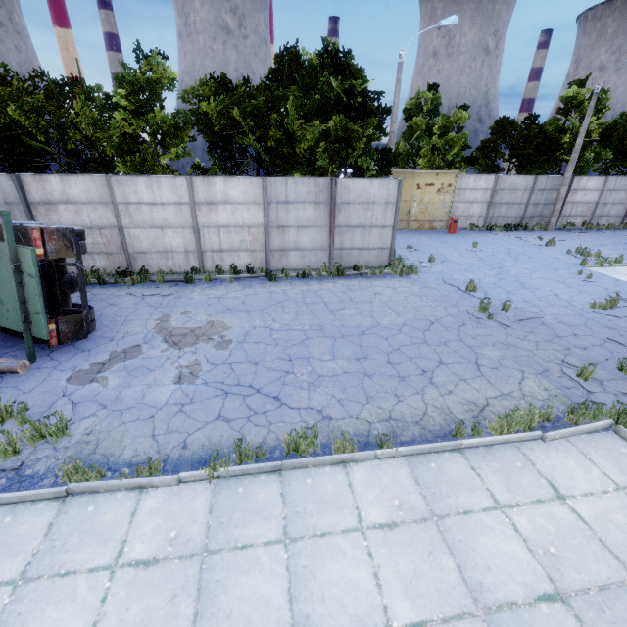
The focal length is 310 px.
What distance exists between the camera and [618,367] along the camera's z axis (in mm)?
7348

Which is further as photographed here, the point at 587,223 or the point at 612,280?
the point at 587,223

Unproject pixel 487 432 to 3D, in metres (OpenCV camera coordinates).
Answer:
(3.12, 2.14, 5.63)

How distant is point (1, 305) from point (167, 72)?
33.7 ft

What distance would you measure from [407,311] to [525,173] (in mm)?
22579

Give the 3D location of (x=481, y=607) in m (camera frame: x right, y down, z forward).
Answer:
(1.82, 3.19, 3.40)

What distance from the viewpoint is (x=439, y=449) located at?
5.20 meters

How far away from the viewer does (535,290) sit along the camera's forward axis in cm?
1213

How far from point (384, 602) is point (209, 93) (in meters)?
17.4

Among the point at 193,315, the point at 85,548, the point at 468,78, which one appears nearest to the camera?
the point at 85,548

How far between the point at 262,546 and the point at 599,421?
628cm

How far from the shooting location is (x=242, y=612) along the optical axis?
10.9ft

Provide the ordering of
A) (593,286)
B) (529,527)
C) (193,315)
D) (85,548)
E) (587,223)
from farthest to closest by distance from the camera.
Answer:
(587,223), (593,286), (193,315), (529,527), (85,548)

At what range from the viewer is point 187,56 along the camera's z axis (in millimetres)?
69812

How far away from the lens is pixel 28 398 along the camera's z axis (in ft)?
20.1

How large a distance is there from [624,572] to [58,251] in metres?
11.1

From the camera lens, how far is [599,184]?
23406 mm

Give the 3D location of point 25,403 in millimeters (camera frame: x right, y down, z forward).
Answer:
(-5331, 1662, 5812)

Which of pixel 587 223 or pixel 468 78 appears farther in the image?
pixel 468 78

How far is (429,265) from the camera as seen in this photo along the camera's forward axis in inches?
586

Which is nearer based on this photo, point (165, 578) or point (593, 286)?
point (165, 578)

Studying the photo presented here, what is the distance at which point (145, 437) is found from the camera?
17.7 feet

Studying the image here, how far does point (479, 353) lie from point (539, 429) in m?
2.54
